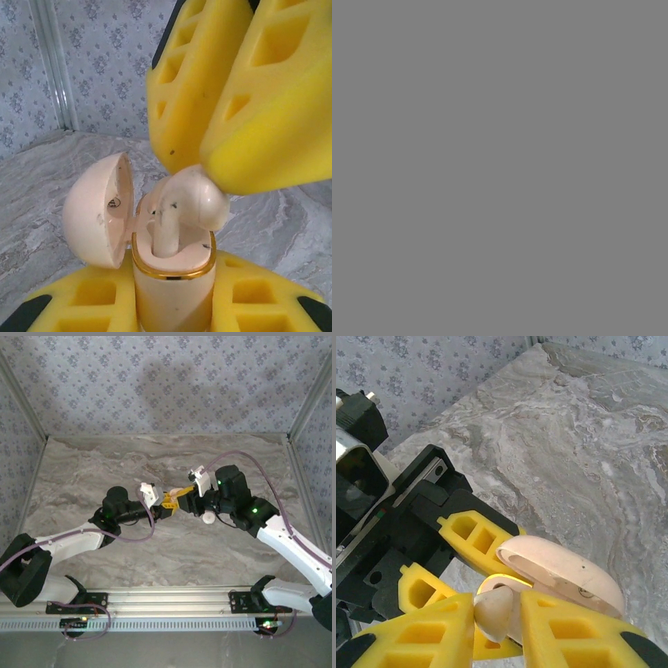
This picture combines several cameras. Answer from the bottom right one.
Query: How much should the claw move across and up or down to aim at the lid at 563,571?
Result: Translate 2.4 cm to the right and 0.7 cm up.
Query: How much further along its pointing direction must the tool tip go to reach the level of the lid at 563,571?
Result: About 0.9 cm.
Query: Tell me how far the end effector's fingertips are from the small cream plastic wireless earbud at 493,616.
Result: It's 0.5 cm.
